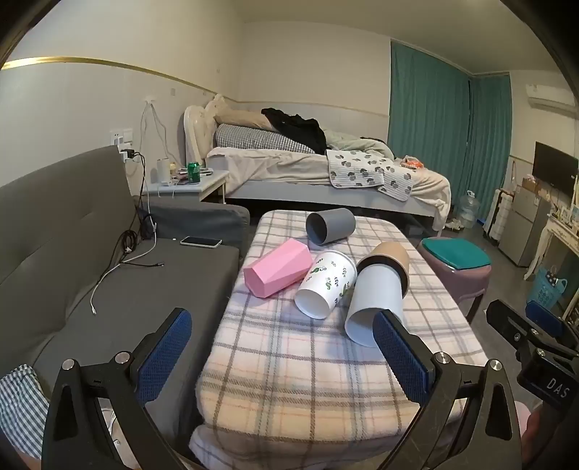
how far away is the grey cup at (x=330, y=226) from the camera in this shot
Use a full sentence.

The grey cup at (x=330, y=226) is at a depth of 0.45 m.

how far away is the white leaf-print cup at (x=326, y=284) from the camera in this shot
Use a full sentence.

The white leaf-print cup at (x=326, y=284) is at a depth of 0.28 m.

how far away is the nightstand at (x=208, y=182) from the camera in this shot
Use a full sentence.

The nightstand at (x=208, y=182) is at a depth of 1.14 m.

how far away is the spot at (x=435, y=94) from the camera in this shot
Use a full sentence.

The spot at (x=435, y=94) is at a depth of 2.14 m.

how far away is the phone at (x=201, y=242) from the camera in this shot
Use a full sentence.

The phone at (x=201, y=242) is at a depth of 0.86 m.

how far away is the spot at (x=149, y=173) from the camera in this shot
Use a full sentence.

The spot at (x=149, y=173) is at a depth of 1.09 m.

